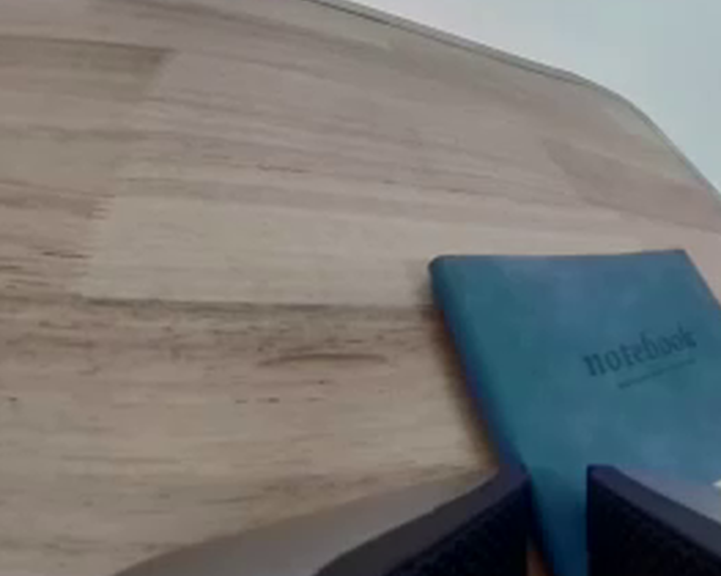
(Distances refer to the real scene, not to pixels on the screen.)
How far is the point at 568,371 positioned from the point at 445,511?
0.219 ft

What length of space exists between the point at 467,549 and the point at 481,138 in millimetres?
220

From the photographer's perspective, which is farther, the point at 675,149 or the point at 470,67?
the point at 675,149

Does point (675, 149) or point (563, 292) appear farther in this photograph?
point (675, 149)

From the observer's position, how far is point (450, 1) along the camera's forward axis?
675 mm

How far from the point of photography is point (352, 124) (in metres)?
0.21

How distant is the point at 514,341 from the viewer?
12.7cm

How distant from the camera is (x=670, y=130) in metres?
0.86

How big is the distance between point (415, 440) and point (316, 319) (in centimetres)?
4.6

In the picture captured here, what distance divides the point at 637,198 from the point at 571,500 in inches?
9.52

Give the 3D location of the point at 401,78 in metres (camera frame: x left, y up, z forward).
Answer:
(-0.019, 0.137, 0.261)

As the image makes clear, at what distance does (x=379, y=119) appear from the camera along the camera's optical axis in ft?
0.72

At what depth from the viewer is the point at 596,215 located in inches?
8.40

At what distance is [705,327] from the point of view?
146 millimetres

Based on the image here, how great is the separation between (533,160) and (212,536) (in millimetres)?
242

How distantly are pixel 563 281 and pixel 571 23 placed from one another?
82.5 centimetres

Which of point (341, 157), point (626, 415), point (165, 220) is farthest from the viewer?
point (341, 157)

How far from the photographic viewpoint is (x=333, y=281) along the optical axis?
5.66 inches

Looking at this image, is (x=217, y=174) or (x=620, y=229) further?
(x=620, y=229)

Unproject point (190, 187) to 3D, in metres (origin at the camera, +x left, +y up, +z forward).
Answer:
(0.062, 0.034, 0.157)

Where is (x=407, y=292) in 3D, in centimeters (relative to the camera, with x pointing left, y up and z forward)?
(-1.6, -0.1, 14.6)

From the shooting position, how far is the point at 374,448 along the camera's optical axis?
0.11m

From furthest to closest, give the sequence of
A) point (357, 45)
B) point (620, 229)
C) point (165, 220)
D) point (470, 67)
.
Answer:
point (470, 67), point (357, 45), point (620, 229), point (165, 220)
